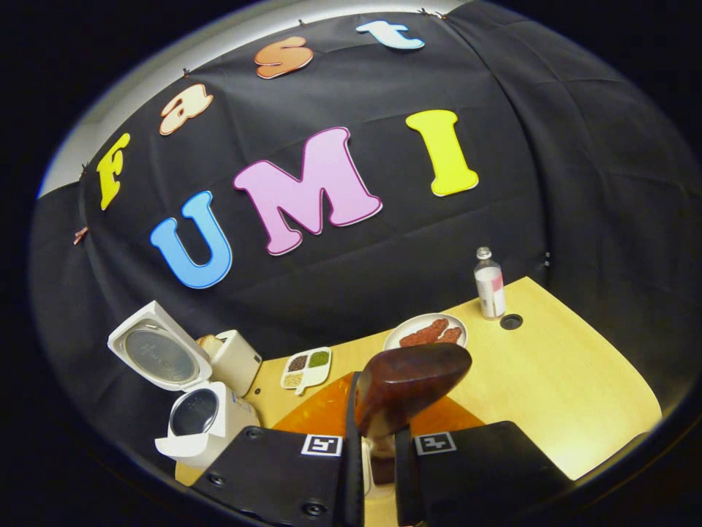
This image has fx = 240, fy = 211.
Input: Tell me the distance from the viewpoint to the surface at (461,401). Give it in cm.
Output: approx. 32.7 cm
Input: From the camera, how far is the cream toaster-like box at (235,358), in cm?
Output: approx. 60.9 cm
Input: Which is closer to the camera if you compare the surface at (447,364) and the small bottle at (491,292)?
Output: the surface at (447,364)
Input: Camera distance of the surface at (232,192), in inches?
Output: approx. 24.7 in
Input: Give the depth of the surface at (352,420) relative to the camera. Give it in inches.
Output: approx. 3.3 in
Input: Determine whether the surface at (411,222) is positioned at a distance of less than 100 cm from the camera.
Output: yes
